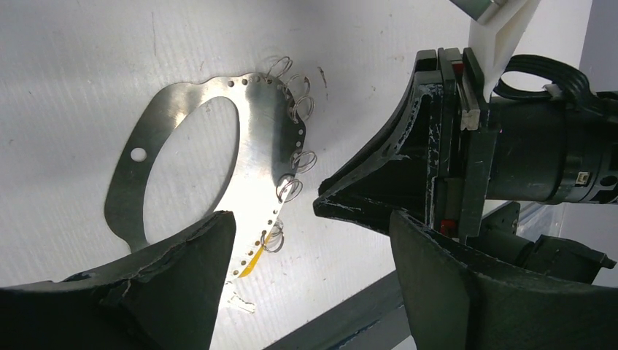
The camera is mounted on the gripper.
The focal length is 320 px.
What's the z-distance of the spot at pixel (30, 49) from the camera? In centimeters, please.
17.4 centimetres
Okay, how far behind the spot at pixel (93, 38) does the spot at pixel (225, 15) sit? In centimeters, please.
3.4 centimetres
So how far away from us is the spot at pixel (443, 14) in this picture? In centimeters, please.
32.4 centimetres
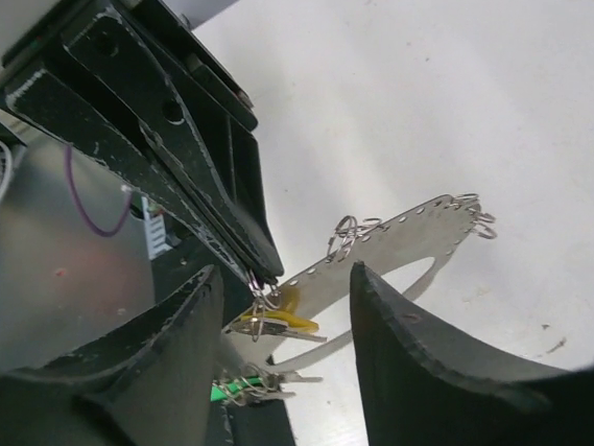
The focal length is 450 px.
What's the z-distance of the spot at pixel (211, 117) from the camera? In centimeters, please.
20.9 centimetres
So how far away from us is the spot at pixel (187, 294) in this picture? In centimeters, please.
11.2 centimetres
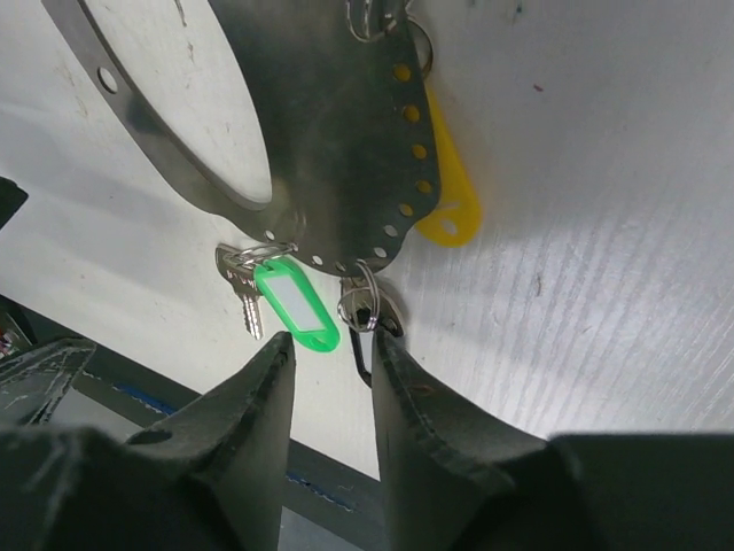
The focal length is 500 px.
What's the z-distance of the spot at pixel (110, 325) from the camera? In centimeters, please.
30.3 centimetres
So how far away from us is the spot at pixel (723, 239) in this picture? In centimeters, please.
11.0 centimetres
